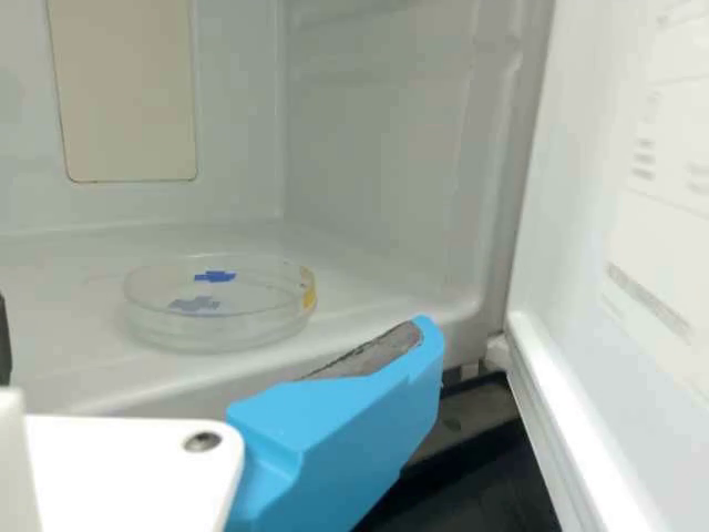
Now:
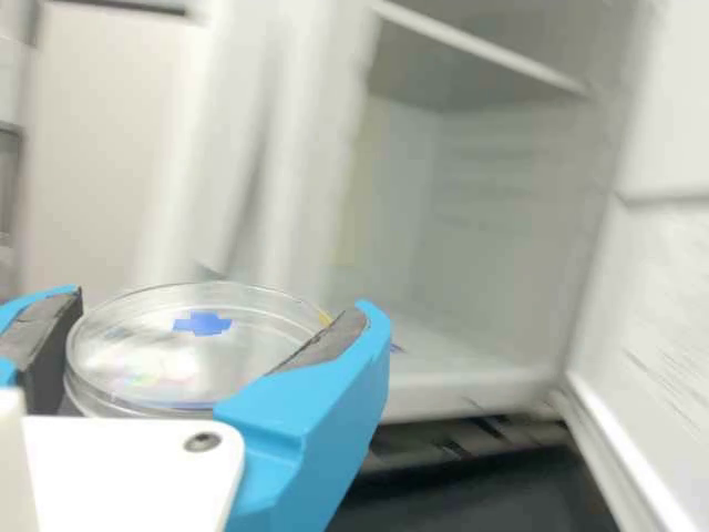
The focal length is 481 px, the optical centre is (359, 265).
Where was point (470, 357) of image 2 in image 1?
[347, 301]
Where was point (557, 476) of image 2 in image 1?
[498, 496]
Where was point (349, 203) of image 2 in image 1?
[163, 79]
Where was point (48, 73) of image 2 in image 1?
out of view
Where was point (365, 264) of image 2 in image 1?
[214, 175]
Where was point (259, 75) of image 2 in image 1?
out of view
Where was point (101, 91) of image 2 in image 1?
out of view
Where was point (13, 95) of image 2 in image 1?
out of view
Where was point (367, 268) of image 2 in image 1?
[219, 182]
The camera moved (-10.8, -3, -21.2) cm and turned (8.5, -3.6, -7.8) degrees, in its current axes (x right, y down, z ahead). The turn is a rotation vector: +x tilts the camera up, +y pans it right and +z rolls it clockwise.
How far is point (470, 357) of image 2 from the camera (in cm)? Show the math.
Same point in image 1: (347, 301)
Lens distortion: small
Without the rotation = (347, 301) rotated by (-8.5, 3.6, 7.8) degrees = (367, 374)
Disparity in x = 367 - 470 = -103 px
Pixels from centre = 367 - 359 = 8 px
Depth = (focal length * move right - pixels from centre * move ahead) / disparity = (481 * (-10.8) - 8 * (-21.2)) / (-103) = (-5194.8 - (-169.6)) / (-103) = -5025.2 / (-103) = 48.8 cm
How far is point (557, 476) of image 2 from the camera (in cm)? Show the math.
Same point in image 1: (498, 496)
Lens distortion: small
Without the rotation = (498, 496) rotated by (-8.5, 3.6, 7.8) degrees = (504, 619)
Disparity in y = 619 - 476 = 143 px
Pixels from centre = 619 - 265 = 354 px
Depth = (focal length * move down - pixels from centre * move ahead) / disparity = (481 * (-3) - 354 * (-21.2)) / 143 = (-1443 - (-7504.8)) / 143 = 6061.8 / 143 = 42.4 cm
